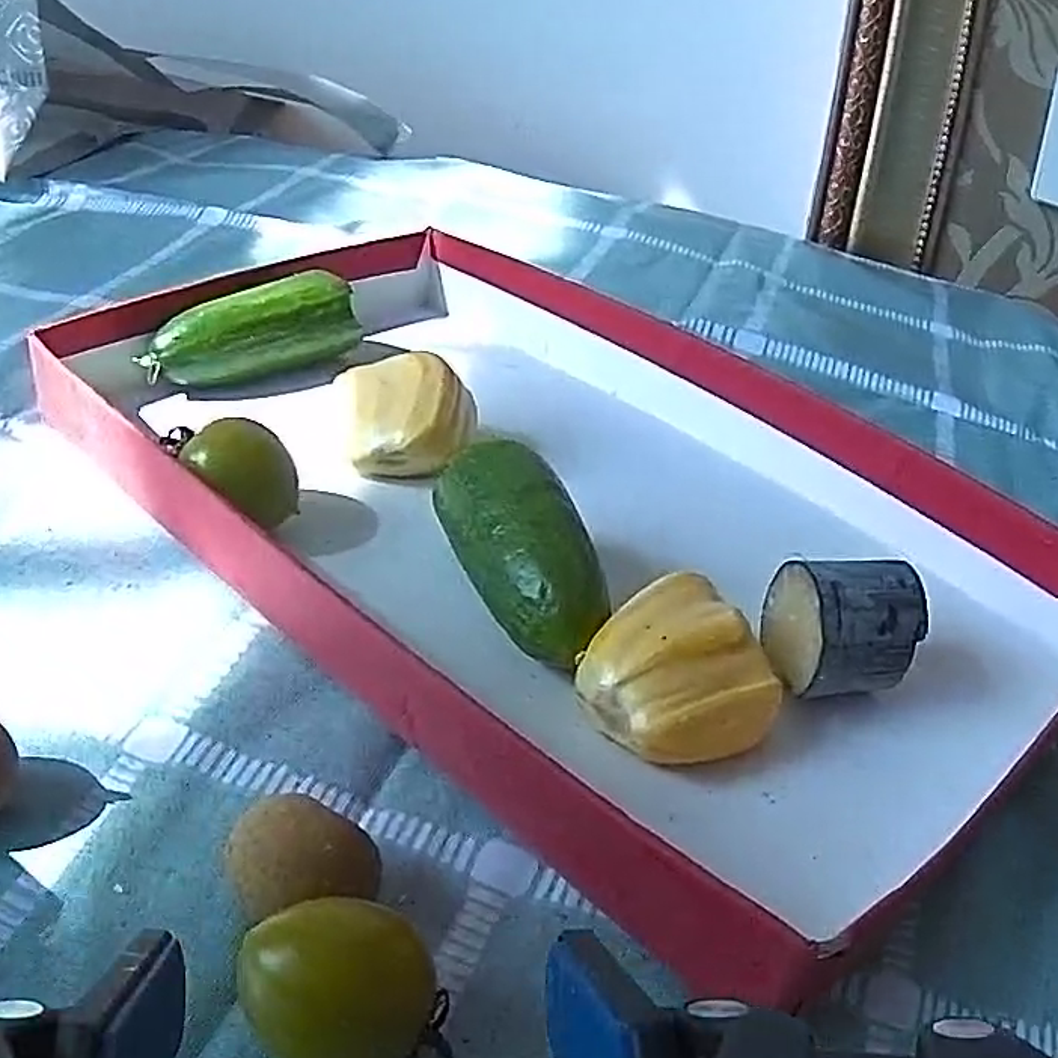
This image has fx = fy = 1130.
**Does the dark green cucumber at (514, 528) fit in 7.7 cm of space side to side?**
yep

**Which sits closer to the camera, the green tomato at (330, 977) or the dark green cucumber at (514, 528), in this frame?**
green tomato

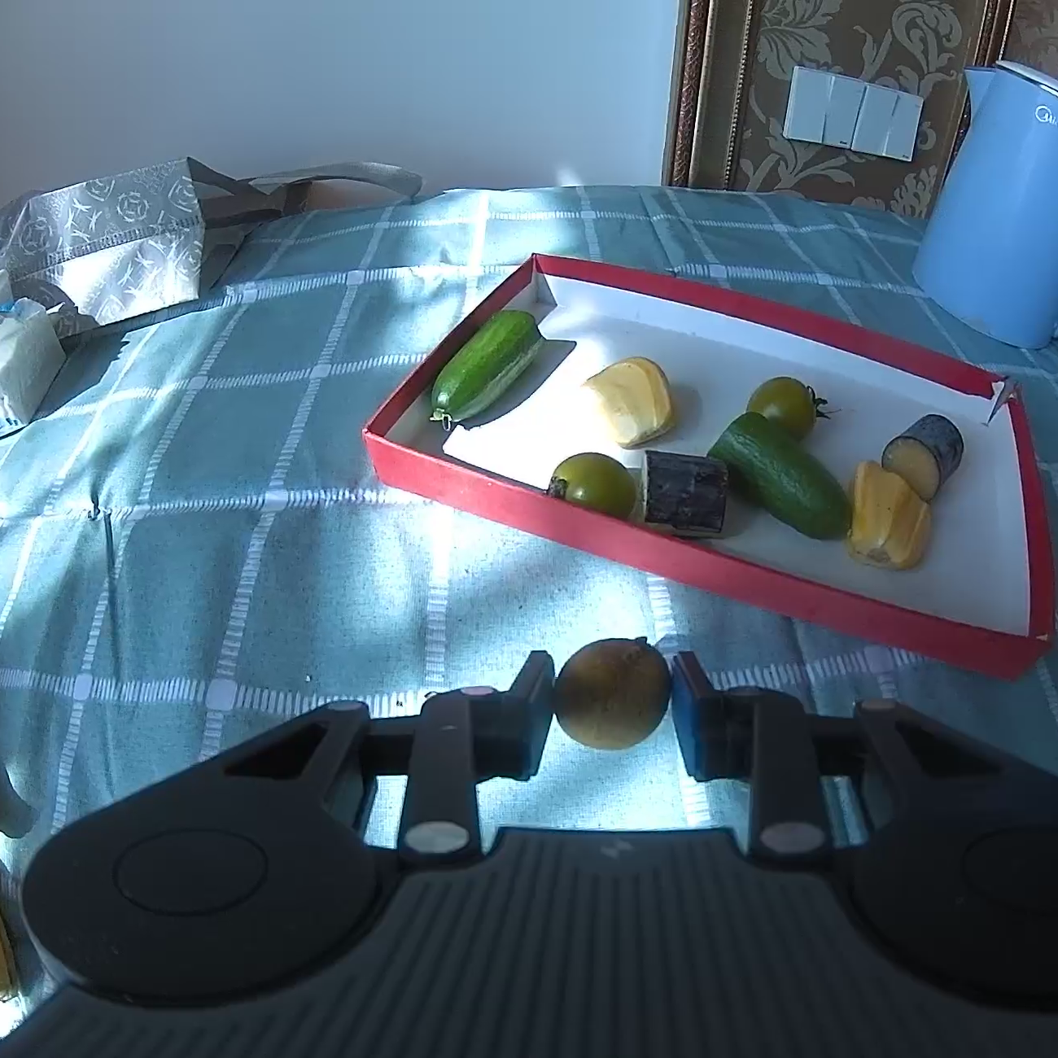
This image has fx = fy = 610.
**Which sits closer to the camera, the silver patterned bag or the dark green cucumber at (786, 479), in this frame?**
dark green cucumber

